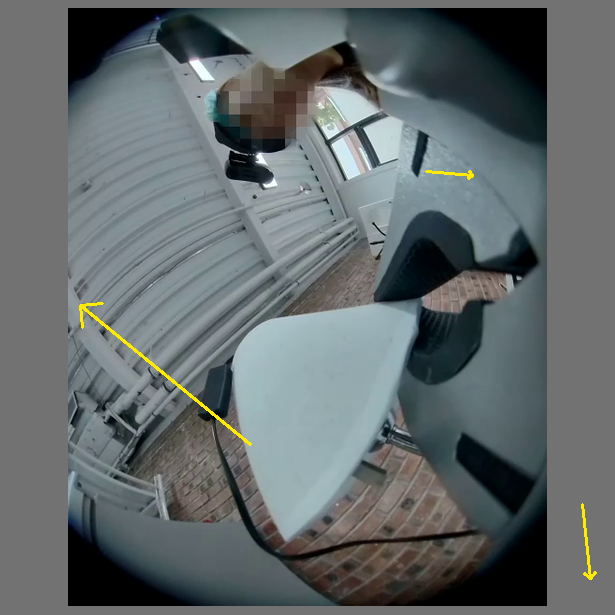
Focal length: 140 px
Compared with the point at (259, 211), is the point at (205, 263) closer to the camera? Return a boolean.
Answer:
true
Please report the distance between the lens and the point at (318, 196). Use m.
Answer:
2.26 metres
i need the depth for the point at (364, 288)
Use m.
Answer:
1.16 metres
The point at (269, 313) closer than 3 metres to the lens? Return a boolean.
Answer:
true
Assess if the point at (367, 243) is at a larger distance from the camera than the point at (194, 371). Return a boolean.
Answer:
true
